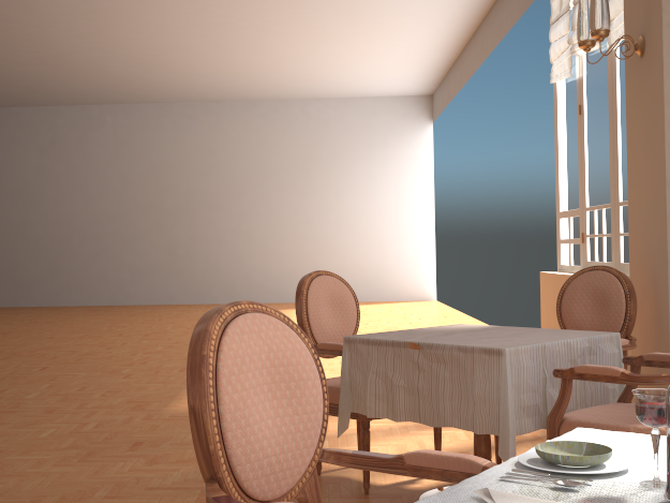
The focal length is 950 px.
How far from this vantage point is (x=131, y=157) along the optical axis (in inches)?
733

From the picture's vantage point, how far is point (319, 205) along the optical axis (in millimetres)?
18648

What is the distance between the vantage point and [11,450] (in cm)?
491

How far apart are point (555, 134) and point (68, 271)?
12.6 meters

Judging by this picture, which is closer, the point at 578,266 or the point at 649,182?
the point at 649,182

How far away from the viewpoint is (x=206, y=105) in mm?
18624

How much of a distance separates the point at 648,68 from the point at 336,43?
9.60m

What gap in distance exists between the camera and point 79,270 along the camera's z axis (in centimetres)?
1861

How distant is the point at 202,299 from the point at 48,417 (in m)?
12.8

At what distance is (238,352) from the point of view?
69.5 inches

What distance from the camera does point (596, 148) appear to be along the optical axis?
718 cm

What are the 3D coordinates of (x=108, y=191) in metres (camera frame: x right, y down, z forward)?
(-4.50, -1.19, 18.62)

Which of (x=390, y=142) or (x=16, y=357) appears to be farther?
(x=390, y=142)

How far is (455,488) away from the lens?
1.40 meters

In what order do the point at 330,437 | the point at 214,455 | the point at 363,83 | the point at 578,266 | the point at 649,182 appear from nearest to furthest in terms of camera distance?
the point at 214,455
the point at 649,182
the point at 330,437
the point at 578,266
the point at 363,83

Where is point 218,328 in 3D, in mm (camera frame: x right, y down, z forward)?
(-218, 144, 1763)

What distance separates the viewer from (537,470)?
4.98 feet

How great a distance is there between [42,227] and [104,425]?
1379 cm

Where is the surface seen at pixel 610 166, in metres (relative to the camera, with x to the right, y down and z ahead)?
(1.92, -0.59, 6.81)

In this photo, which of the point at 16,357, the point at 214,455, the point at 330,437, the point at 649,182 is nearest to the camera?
the point at 214,455

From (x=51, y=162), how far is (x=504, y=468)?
1820 cm

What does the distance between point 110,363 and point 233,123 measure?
10427mm

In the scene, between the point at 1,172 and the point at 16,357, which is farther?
the point at 1,172
